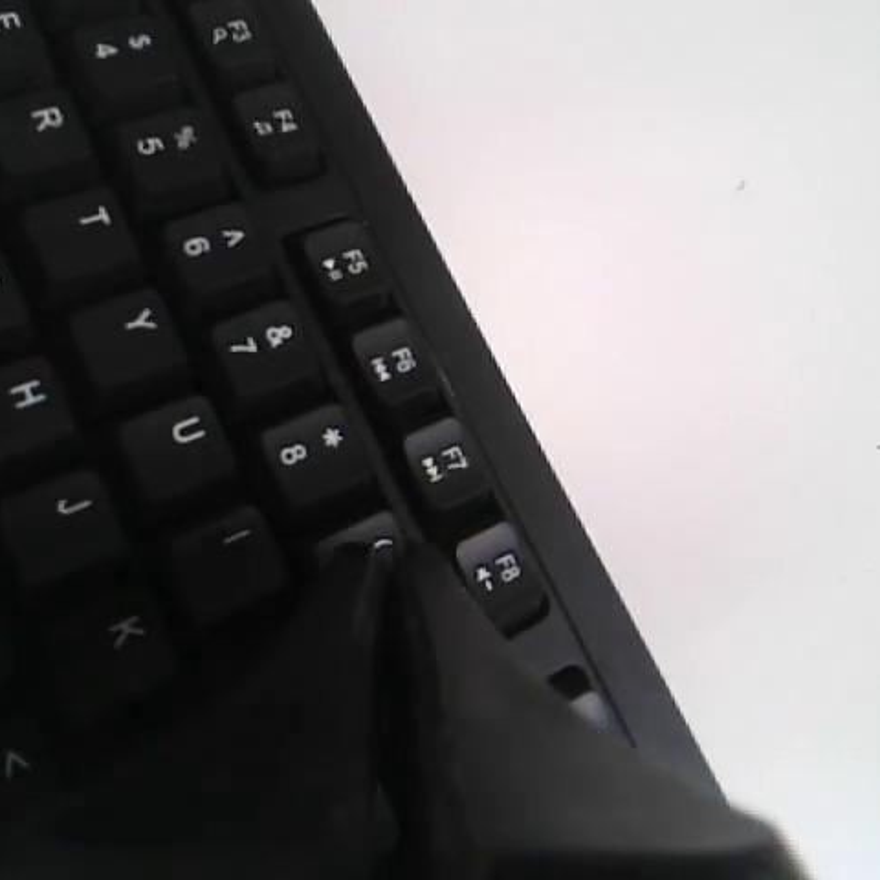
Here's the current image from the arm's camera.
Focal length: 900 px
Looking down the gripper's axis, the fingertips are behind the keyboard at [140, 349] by 0.035 m.
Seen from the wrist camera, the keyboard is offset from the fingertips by 0.038 m to the left.
